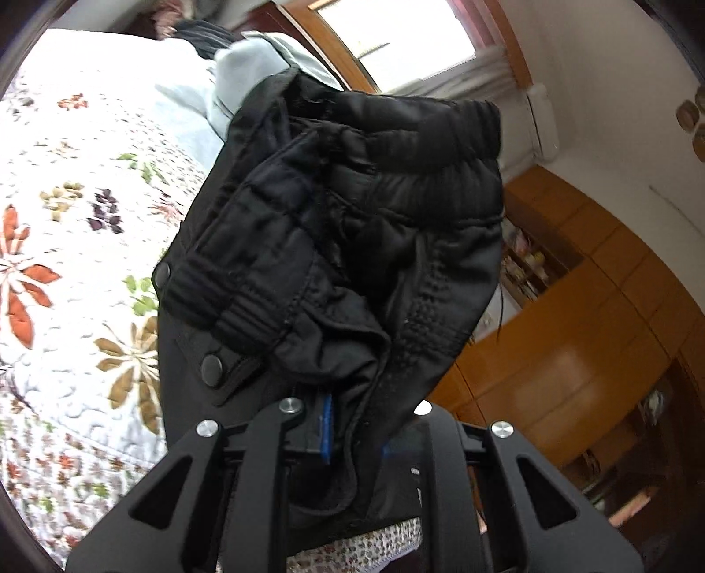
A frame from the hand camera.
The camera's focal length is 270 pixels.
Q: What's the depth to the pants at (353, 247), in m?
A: Close to 0.107 m.
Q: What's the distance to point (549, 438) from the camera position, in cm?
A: Depth: 123.5 cm.
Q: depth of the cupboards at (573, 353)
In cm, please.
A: The cupboards at (573, 353) sits about 139.4 cm away.
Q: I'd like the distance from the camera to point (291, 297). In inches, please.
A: It's roughly 3.6 in from the lens.
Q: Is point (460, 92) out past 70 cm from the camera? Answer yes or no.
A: yes
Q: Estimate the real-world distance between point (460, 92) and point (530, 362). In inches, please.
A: Close to 81.6 in.
